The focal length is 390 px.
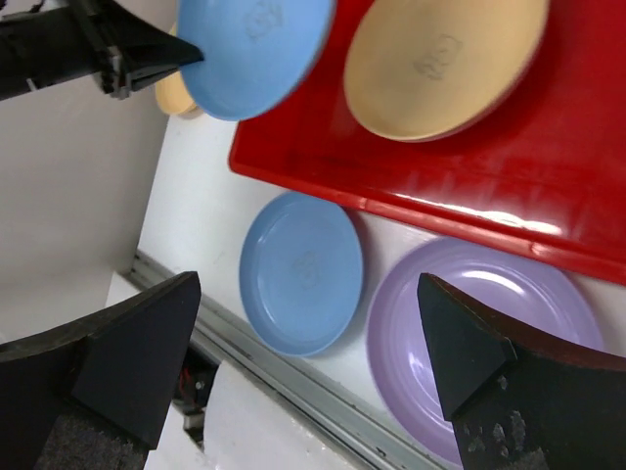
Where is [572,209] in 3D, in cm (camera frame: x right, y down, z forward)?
(20.3, -1.9, 30.8)

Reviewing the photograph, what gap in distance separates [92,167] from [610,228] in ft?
2.636

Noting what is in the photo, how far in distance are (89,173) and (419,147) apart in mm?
639

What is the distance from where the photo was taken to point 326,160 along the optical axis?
480 mm

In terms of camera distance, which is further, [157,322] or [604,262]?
[604,262]

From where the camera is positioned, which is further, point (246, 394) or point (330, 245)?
point (246, 394)

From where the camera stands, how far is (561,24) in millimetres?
329

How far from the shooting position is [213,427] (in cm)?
55.1

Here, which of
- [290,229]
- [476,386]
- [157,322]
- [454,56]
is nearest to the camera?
[476,386]

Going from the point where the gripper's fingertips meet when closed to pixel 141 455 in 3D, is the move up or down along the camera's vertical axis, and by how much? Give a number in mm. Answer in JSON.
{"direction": "down", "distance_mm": 42}

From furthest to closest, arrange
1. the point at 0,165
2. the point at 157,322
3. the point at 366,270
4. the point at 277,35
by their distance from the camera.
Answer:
1. the point at 0,165
2. the point at 366,270
3. the point at 277,35
4. the point at 157,322

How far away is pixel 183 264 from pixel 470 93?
20.47 inches

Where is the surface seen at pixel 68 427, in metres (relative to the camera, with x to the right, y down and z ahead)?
(-0.049, 0.038, 0.074)

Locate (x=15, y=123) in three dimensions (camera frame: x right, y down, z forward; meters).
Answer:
(-0.511, -0.180, 0.632)

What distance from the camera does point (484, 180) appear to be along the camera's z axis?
1.166 ft

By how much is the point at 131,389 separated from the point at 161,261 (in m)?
0.658

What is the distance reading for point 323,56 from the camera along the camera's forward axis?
50.5cm

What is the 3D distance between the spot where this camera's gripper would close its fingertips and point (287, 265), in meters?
0.355

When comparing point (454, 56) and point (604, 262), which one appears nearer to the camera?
point (604, 262)

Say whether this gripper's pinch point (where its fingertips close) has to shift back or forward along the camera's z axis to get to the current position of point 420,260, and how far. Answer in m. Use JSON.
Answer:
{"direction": "forward", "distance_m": 0.233}

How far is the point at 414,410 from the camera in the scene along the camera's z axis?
37.1 centimetres

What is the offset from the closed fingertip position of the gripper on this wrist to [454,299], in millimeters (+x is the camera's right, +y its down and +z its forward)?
(45, 1, -37)

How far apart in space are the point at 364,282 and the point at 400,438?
161 mm

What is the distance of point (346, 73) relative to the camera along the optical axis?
16.70 inches

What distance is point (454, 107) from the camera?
1.175 ft

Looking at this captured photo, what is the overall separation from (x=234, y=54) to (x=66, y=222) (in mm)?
553

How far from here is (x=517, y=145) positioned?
34.0 centimetres
